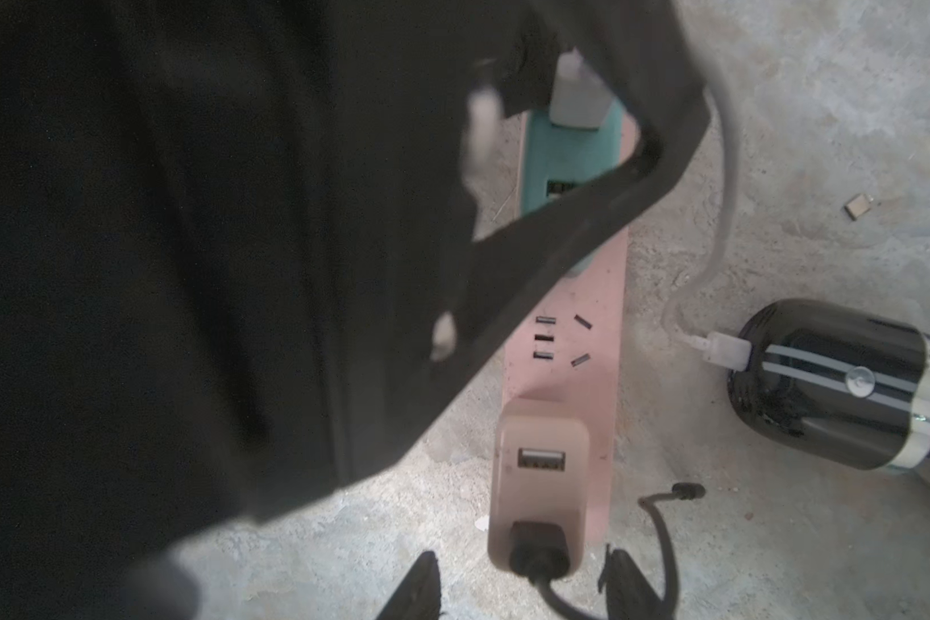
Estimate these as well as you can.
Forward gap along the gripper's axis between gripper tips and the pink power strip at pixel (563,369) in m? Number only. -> 0.063
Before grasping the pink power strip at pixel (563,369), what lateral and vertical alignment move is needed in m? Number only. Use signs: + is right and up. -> (+0.014, +0.017)
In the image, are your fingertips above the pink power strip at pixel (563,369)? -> no
